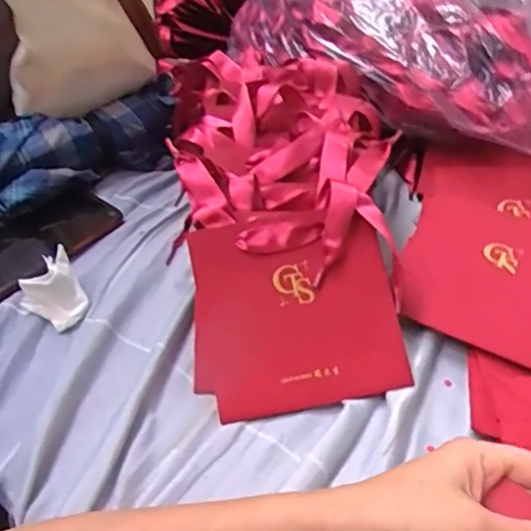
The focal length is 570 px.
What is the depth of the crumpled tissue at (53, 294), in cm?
45.5
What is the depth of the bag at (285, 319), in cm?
42.1
